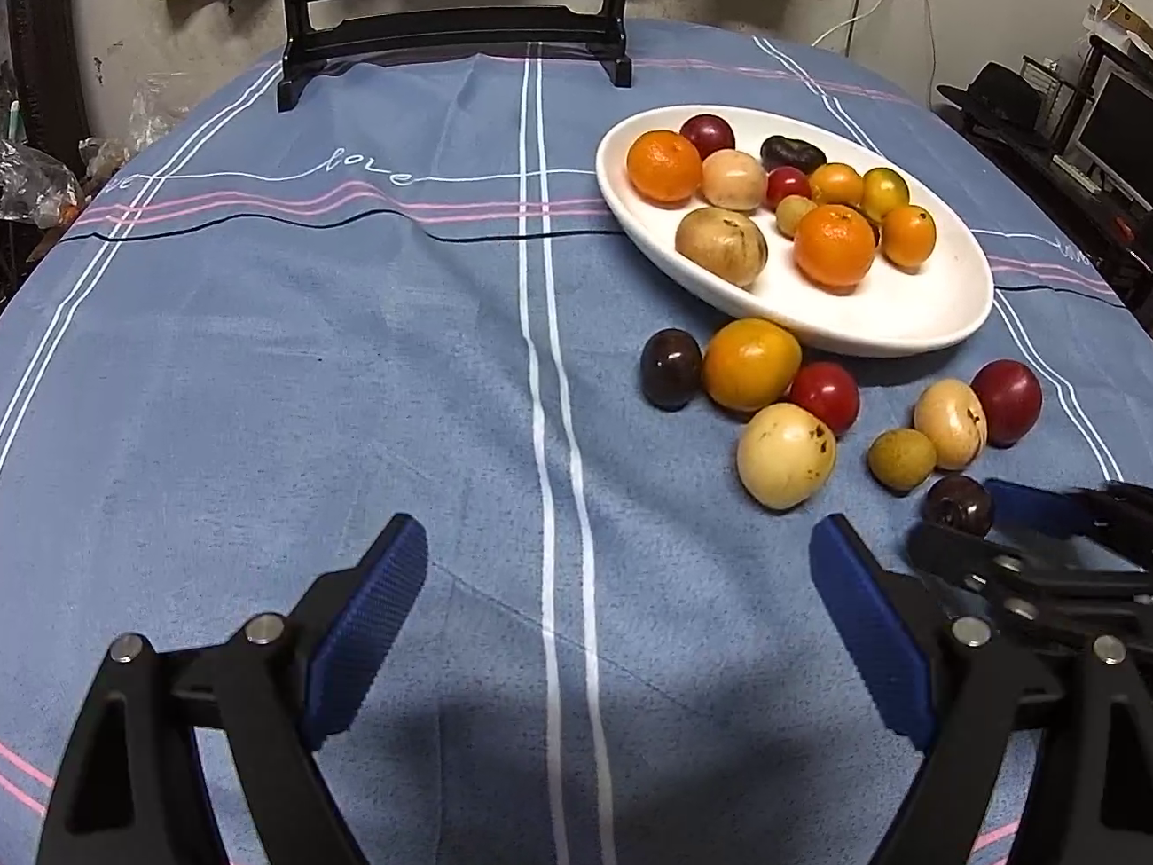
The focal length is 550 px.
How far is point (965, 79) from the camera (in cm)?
112.0
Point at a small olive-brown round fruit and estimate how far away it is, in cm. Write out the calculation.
Location: (722, 240)
Edge pixels: (682, 218), (765, 265)
Size in pixels = √((765 − 682)² + (265 − 218)²) = 95 px
True size ≈ 4.5 cm
Distance = focal length × true size ÷ size in pixels = 550 × 4.5 ÷ 95 = 26.1 cm
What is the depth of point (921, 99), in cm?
117.6
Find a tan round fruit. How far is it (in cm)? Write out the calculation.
Location: (786, 452)
Edge pixels: (748, 490), (819, 419)
Size in pixels = √((819 − 748)² + (490 − 419)²) = 100 px
True size ≈ 3.5 cm
Distance = focal length × true size ÷ size in pixels = 550 × 3.5 ÷ 100 = 19.2 cm
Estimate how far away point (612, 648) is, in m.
0.153
